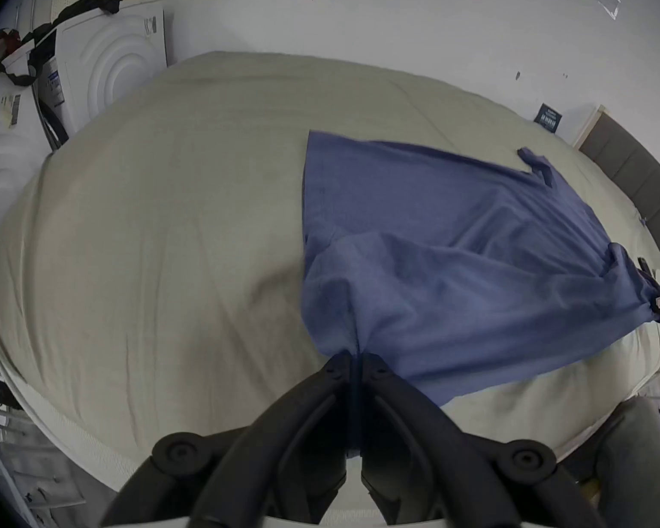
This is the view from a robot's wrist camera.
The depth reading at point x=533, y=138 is 53.6 cm.
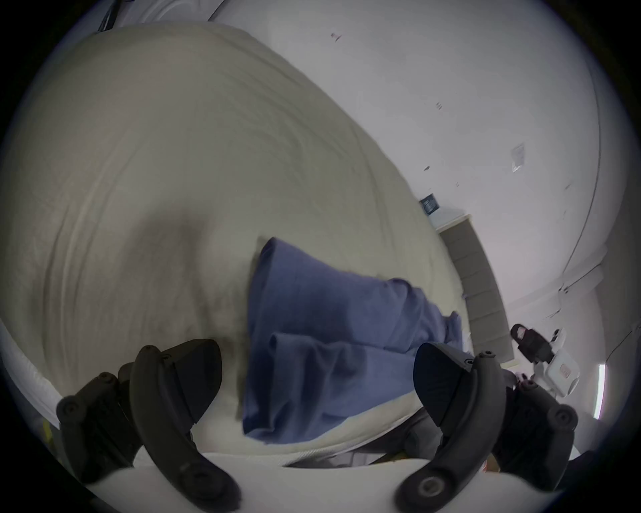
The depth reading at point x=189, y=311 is 8.3 cm.
